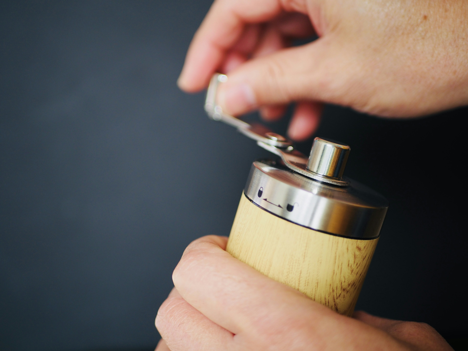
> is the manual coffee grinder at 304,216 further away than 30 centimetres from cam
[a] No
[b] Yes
a
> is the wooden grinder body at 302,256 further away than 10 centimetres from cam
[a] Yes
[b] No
a
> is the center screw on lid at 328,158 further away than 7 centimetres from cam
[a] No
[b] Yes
b
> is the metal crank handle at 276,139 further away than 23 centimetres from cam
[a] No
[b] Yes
a
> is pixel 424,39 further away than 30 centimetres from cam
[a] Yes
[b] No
b
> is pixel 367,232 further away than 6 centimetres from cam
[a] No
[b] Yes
b
